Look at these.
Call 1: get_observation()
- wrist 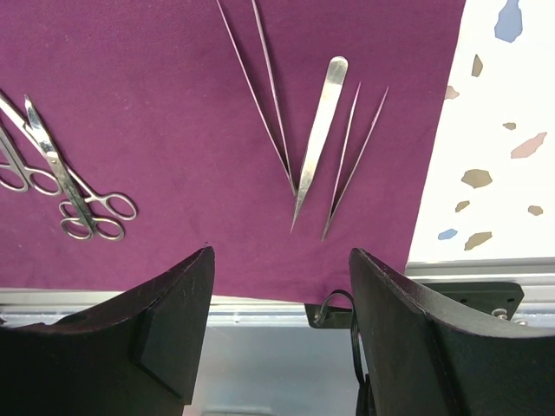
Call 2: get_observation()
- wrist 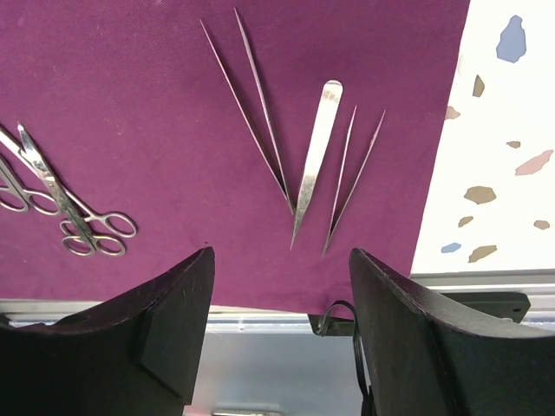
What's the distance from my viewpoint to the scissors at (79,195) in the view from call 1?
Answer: It's roughly 27.0 centimeters from the lens.
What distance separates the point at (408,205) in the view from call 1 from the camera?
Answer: Looks like 25.1 centimeters.
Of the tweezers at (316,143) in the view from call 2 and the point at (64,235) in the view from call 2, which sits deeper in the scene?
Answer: The point at (64,235) in the view from call 2 is farther.
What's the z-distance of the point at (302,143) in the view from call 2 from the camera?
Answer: Approximately 20.5 centimeters.
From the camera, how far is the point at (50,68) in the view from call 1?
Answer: Approximately 20.0 centimeters.
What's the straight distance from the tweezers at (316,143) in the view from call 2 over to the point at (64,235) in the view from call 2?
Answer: Around 24.2 centimeters, point to point.
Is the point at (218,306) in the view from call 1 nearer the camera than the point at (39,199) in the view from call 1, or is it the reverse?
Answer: The point at (39,199) in the view from call 1 is closer.
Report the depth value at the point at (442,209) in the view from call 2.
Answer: 23.8 centimeters from the camera.
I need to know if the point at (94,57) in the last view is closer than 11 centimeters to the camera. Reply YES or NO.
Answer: NO
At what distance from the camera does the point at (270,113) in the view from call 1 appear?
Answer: 20.8 centimeters from the camera.
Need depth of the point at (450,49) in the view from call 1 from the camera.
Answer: Estimated at 17.4 centimeters.
